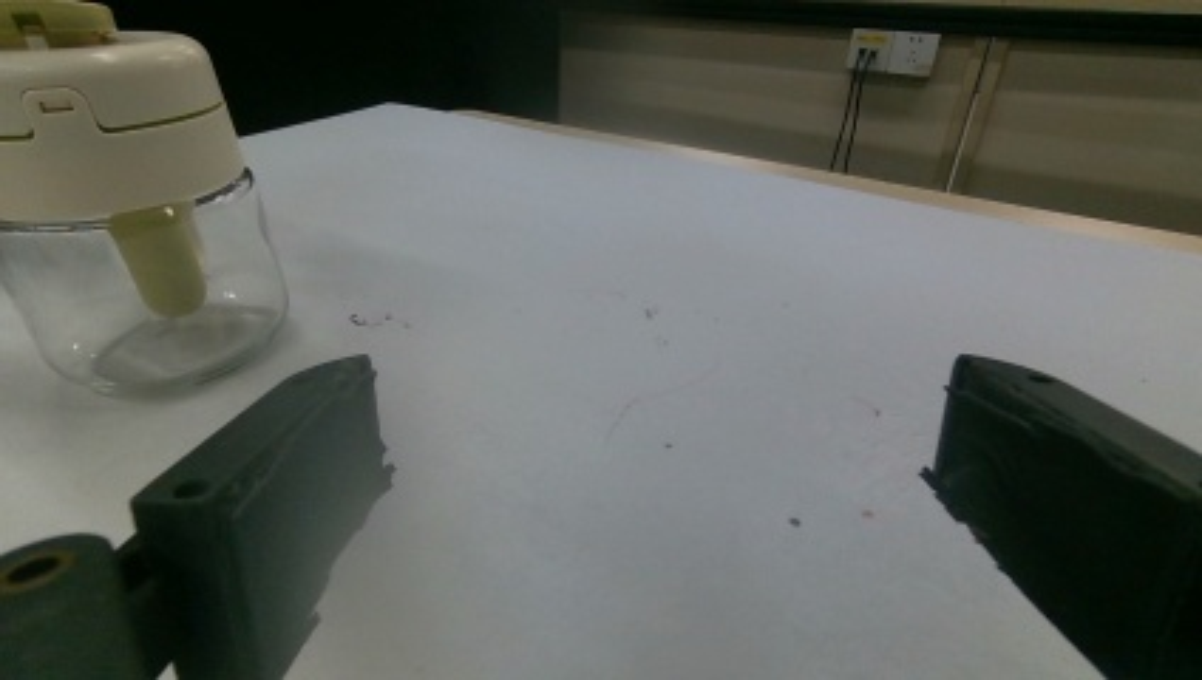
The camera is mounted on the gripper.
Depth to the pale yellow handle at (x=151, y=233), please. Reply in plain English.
Relative to the camera, the pale yellow handle at (x=151, y=233) sits at a depth of 20.6 cm.
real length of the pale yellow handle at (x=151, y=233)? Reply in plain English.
The estimate for the length of the pale yellow handle at (x=151, y=233) is 3.7 cm.
